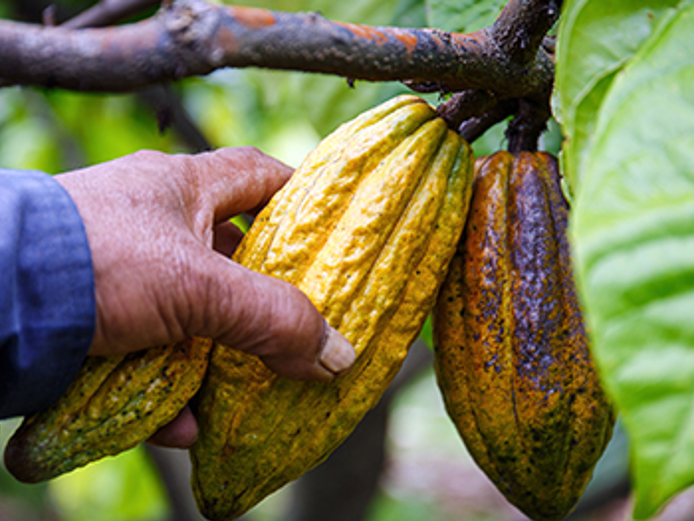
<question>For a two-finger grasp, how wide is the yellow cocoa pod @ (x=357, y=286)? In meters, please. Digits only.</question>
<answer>0.073</answer>
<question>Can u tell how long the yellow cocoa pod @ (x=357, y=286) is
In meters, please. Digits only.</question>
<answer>0.174</answer>
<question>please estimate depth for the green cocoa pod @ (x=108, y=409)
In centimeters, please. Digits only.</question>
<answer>39.7</answer>
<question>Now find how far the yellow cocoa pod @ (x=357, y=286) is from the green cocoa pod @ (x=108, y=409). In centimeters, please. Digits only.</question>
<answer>10.2</answer>
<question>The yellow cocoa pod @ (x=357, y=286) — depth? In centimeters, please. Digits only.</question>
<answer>40.2</answer>
